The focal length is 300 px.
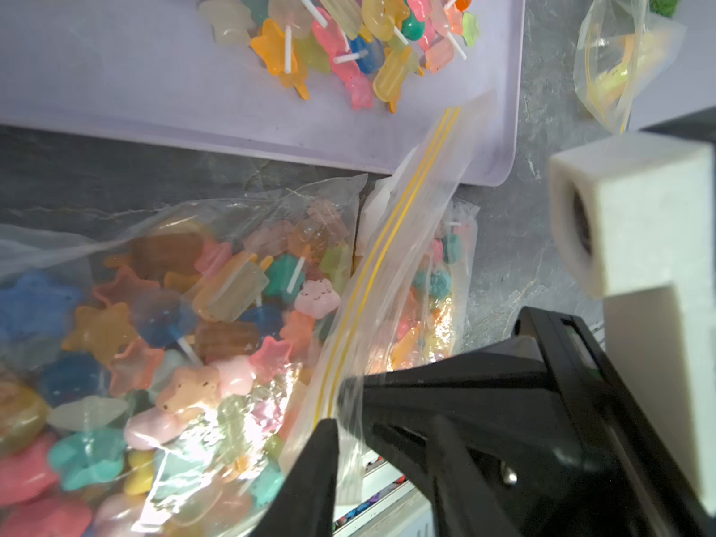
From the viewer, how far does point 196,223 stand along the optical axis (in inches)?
5.65

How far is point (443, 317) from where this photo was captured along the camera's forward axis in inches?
8.84

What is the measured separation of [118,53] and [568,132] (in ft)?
1.406

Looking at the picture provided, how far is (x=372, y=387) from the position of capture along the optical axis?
110 mm

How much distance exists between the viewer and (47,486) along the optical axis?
4.42 inches

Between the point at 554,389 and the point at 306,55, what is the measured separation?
17.2 centimetres

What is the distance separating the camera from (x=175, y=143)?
0.127 m

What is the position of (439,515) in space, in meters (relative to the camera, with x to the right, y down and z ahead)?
(0.022, 0.062, 0.080)

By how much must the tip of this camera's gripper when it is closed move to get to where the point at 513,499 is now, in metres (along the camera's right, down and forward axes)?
(0.042, 0.017, -0.005)

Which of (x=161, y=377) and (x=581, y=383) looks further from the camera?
(x=161, y=377)

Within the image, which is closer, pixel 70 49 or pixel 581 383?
pixel 581 383

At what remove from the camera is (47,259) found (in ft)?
0.383

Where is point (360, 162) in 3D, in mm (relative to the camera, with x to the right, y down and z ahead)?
(2, -61, 185)

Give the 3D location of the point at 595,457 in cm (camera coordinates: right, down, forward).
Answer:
(6.1, 4.5, 7.4)

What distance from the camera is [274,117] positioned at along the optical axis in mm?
155

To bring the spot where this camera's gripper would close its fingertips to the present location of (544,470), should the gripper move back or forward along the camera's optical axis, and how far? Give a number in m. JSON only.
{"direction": "back", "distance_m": 0.018}

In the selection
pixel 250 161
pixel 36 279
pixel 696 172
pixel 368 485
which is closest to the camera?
pixel 696 172

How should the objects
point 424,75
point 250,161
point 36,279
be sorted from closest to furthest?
1. point 36,279
2. point 250,161
3. point 424,75

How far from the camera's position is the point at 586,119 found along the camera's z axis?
1.248 ft

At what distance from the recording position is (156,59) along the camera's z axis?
12.7 centimetres

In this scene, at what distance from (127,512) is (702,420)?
7.33 inches

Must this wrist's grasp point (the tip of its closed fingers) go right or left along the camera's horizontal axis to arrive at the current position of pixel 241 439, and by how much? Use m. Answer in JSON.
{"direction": "left", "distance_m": 0.059}

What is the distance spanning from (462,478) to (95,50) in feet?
0.583

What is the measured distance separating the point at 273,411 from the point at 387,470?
0.140 m

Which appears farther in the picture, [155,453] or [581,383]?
[155,453]

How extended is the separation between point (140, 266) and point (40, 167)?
45 mm

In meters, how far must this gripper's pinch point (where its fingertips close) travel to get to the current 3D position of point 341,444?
0.024
